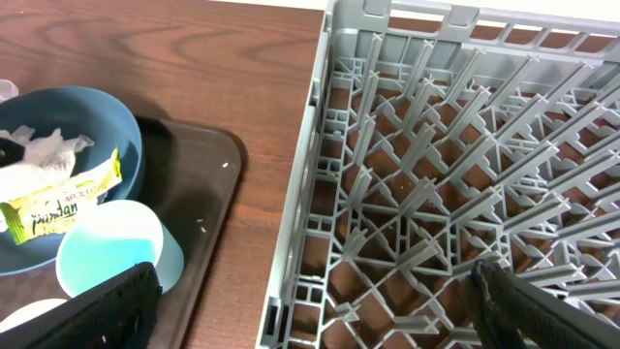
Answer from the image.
Input: Suppose you trimmed away the right half of the picture. Would most of the brown serving tray at x=195, y=163 remain? Return JSON.
Output: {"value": "yes"}
Input: Suppose the light blue cup at x=119, y=237 gets flicked horizontally so it crosses the whole picture before leaving. Does it go left or right? Return JSON.
Output: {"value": "right"}
